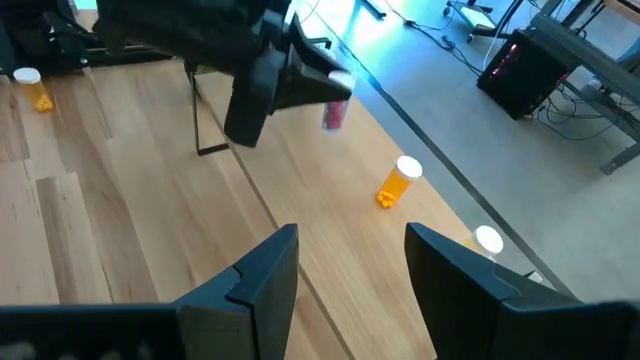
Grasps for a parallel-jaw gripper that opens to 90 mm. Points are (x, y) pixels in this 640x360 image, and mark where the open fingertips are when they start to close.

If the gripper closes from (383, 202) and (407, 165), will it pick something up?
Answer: Yes

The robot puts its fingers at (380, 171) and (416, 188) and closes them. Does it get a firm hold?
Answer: Yes

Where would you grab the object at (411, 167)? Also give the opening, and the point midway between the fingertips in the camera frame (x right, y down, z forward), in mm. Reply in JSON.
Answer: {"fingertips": [[378, 170], [416, 196]], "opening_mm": 48, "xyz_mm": [74, 3, 342]}

